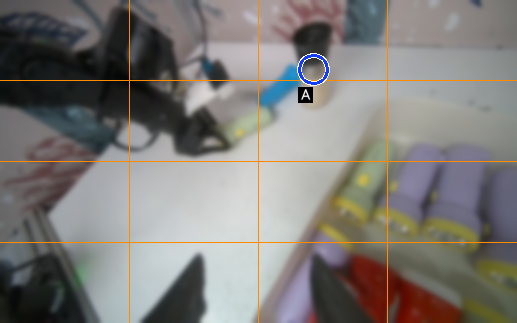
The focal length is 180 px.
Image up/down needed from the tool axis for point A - Up
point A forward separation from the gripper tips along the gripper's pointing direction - 283 mm
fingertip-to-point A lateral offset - Right: 95 mm
